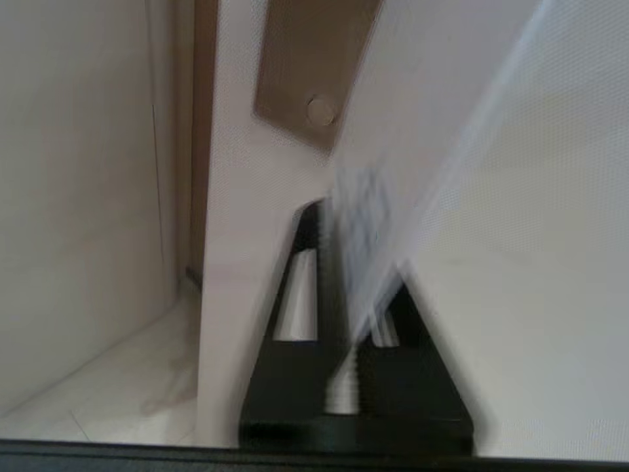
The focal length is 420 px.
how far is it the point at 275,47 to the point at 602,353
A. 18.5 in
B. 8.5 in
B.
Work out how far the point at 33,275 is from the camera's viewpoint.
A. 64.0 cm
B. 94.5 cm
A.
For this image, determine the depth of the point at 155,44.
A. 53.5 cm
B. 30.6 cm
A.
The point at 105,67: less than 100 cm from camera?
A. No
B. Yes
B.
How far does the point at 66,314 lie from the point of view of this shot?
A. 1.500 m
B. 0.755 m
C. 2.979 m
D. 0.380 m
B.
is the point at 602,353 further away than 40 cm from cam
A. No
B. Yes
A.
